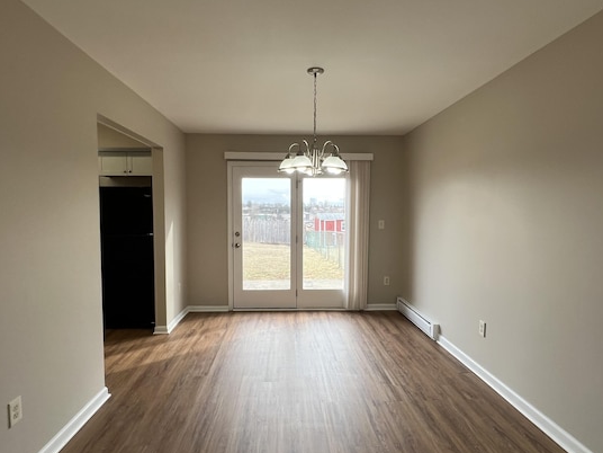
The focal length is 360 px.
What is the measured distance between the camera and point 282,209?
488cm

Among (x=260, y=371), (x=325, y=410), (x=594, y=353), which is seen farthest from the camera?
(x=260, y=371)

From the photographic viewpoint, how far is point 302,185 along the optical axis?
4.86 metres

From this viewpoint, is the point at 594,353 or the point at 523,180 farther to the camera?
the point at 523,180

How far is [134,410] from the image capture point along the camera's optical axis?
2.45 meters

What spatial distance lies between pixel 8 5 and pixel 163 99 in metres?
1.64

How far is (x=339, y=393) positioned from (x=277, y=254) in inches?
97.5

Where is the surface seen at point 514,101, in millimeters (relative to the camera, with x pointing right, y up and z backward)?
(1536, 895, -2630)

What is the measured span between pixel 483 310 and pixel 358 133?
109 inches

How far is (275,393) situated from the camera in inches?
105

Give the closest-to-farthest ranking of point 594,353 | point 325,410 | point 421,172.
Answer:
point 594,353 → point 325,410 → point 421,172

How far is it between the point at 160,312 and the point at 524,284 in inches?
138

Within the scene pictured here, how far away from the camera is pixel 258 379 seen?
291 centimetres

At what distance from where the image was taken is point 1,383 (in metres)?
1.64

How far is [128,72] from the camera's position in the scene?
2.68m

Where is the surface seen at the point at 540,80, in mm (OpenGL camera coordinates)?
(1549, 944, -2371)

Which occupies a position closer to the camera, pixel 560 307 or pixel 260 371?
pixel 560 307

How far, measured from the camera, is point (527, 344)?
248 centimetres

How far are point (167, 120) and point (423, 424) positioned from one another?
3.78 m

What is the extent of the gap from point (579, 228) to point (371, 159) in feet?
9.93

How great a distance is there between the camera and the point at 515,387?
102 inches

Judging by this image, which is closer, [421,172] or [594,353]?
[594,353]

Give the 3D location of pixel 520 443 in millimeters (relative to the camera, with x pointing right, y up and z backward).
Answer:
(1309, -1297, -2144)
